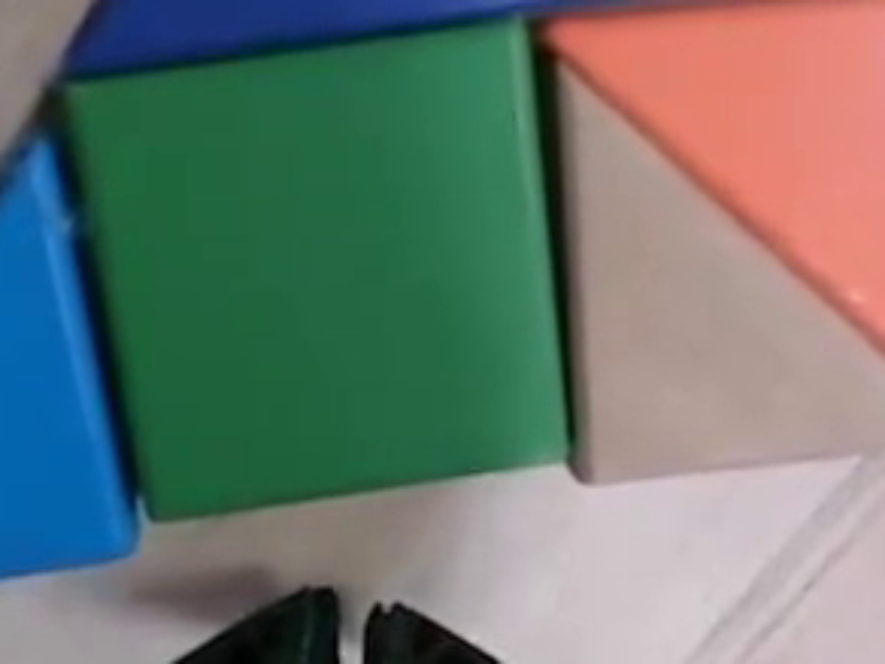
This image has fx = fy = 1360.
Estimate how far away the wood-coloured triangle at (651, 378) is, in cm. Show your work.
True size ≈ 2.4 cm
Edge pixels: (576, 462), (766, 250)
Size in pixels = √((766 - 576)² + (462 - 250)²) = 285 px
Distance = focal length · true size / size in pixels = 1360 · 2.4 / 285 = 11.5 cm
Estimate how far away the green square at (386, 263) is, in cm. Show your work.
True size ≈ 3.6 cm
Edge pixels: (108, 303), (549, 240)
Size in pixels = √((549 - 108)² + (303 - 240)²) = 445 px
Distance = focal length · true size / size in pixels = 1360 · 3.6 / 445 = 11.0 cm
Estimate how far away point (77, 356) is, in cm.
11.3
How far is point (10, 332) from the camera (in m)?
0.112
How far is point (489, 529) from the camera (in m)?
0.128
